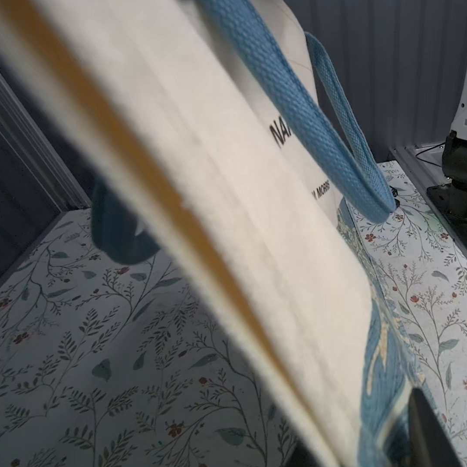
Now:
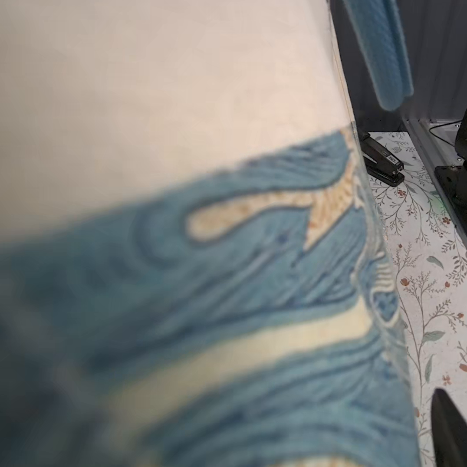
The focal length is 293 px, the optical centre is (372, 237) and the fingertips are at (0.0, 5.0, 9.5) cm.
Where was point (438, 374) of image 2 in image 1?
[458, 380]
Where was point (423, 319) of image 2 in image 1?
[437, 331]
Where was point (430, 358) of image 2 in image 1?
[448, 365]
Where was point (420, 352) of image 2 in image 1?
[439, 361]
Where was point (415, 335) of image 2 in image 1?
[431, 347]
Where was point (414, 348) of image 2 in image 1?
[432, 359]
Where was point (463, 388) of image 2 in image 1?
out of view
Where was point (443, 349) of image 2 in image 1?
[459, 356]
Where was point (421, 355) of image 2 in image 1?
[440, 364]
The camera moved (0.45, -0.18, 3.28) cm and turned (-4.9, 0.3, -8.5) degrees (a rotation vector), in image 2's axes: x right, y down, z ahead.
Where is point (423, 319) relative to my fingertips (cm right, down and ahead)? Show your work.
Match in image 1: (437, 331)
Lens distortion: small
With the camera's turn undone = (437, 331) rotated by (4.9, -0.3, 8.5) degrees = (421, 312)
Disparity in y = 312 - 319 = -7 px, too small to triangulate
Depth by eye ≈ 35.4 cm
Right of the camera ≈ 6.2 cm
Down from the camera ≈ 9.3 cm
From the fingertips = (right, down, depth) - fingertips = (6.2, 9.3, 35.4) - (0.0, 5.0, 9.5) = (6.2, 4.3, 25.9) cm
Would the fingertips close on that exact spot? no
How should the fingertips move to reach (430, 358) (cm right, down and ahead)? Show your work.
Match in image 1: (448, 365)
Lens distortion: small
With the camera's turn undone = (448, 365) rotated by (4.9, -0.3, 8.5) degrees = (427, 345)
Disparity in y = 345 - 358 = -13 px
Pixels from centre = 345 - 237 = 108 px
Depth = (focal length × move down - pixels from centre × move ahead) / disparity = (293 × (-0.18) - 108 × 3.28) / (-13) = (-52.74 - 354.24) / (-13) = -406.98 / (-13) = 31.3 cm
Right of the camera ≈ 6.2 cm
Down from the camera ≈ 12.1 cm
From the fingertips = (right, down, depth) - fingertips = (6.2, 12.1, 31.3) - (0.0, 5.0, 9.5) = (6.2, 7.1, 21.8) cm
Would the fingertips close on that exact spot? no
